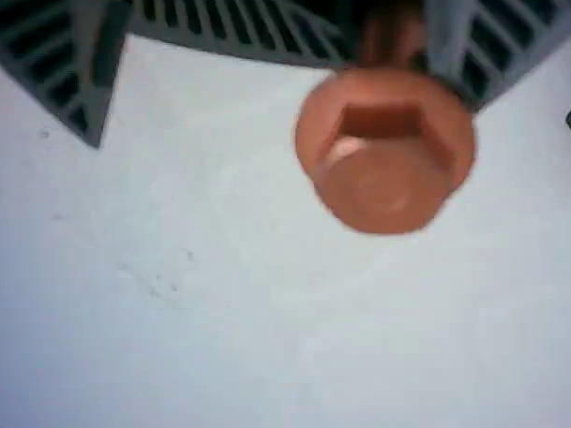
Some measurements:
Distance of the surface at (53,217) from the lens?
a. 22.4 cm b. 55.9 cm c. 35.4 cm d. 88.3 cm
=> a
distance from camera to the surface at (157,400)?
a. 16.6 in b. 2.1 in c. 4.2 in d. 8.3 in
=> d
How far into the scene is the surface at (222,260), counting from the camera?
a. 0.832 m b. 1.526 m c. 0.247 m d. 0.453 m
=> c
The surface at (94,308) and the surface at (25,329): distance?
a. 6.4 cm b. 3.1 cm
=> b
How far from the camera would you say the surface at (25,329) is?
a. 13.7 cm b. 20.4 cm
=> b
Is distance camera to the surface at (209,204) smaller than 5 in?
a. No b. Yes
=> a
